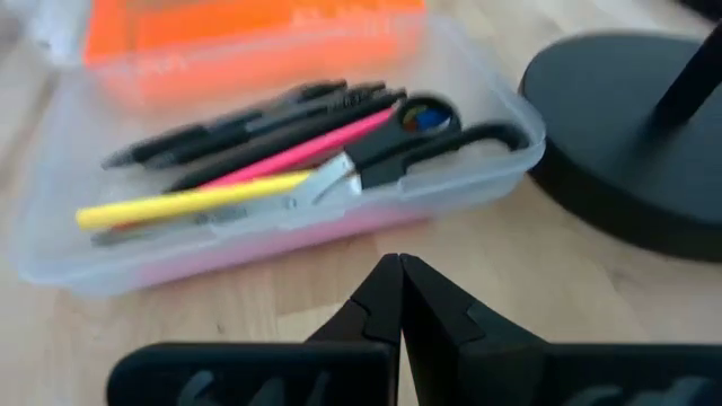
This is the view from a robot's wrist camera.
Compute the norm of the vector from the surface at column 545, row 266 to the school supplies @ column 283, row 157. Answer in cm. Write numbers in words.
thirteen centimetres

Give the pixel coordinates of any box.
column 282, row 226

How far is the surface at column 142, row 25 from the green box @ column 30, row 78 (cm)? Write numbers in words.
not in view

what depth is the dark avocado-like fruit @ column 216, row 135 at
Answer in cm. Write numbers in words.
not in the image

